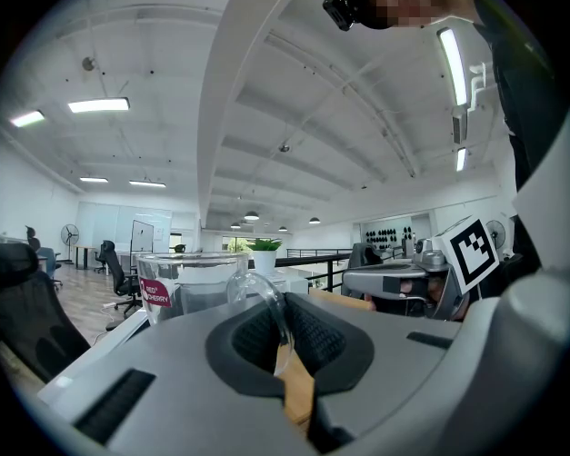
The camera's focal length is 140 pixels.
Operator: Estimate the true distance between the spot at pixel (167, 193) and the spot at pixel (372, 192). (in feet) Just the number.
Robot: 28.9
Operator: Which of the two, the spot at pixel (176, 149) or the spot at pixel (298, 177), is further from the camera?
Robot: spot at pixel (298, 177)
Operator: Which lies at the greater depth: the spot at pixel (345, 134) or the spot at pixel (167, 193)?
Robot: spot at pixel (167, 193)
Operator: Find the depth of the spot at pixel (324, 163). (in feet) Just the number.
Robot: 13.8
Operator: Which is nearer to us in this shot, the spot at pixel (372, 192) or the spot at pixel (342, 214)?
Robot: spot at pixel (372, 192)
